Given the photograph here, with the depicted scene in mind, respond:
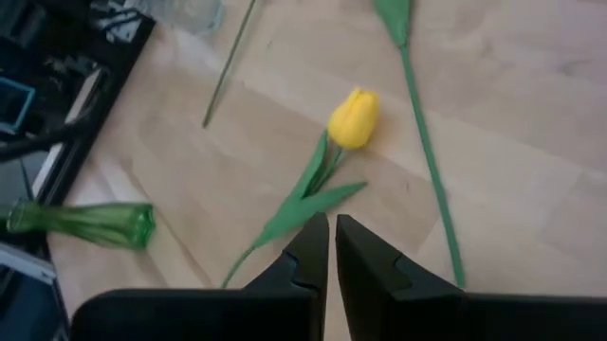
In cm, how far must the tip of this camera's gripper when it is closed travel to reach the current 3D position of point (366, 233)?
2.3

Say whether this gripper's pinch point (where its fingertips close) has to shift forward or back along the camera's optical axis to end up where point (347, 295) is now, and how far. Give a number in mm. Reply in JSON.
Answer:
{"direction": "back", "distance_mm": 22}

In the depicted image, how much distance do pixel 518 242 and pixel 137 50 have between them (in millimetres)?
608

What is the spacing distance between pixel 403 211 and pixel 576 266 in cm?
9.5

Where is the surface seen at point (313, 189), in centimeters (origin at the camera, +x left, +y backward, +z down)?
(-0.7, -25.5, 1.5)

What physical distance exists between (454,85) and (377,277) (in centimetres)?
20.0

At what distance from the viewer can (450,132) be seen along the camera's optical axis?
212 millimetres

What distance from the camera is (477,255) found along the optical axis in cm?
18.6

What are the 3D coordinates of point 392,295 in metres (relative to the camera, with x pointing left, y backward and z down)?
(-0.016, -0.057, 0.023)

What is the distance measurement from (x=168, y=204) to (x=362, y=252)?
354 mm

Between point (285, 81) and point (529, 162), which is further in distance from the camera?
point (285, 81)

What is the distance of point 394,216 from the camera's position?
220 millimetres

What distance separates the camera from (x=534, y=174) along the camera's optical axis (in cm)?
18.0

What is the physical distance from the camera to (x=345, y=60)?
280 mm

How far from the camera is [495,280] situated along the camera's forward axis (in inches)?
7.00

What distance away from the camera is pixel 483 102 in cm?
20.6

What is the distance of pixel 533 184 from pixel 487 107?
5.8cm

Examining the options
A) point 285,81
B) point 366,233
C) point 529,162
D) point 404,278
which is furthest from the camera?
point 285,81

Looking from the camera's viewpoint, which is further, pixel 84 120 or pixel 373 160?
pixel 84 120

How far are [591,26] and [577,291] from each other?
0.15 meters

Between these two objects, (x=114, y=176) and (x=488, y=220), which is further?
(x=114, y=176)

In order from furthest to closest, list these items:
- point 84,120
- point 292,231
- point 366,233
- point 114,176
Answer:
1. point 84,120
2. point 114,176
3. point 292,231
4. point 366,233

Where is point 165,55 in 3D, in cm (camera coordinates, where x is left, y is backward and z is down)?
(22.1, -48.2, -18.5)

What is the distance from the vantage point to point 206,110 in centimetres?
38.1

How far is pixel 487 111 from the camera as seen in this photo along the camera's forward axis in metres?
0.20

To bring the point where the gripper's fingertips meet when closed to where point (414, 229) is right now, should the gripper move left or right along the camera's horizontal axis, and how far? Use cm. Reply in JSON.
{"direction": "right", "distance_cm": 6.5}

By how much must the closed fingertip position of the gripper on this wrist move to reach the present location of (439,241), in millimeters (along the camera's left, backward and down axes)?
(-78, -91, 27)
